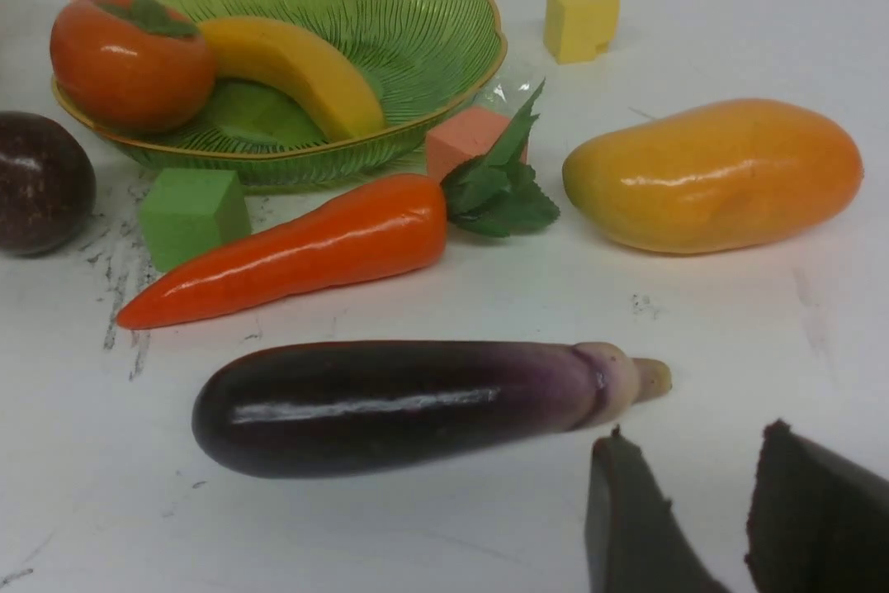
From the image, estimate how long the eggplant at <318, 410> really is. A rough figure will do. Roughly 17 centimeters.
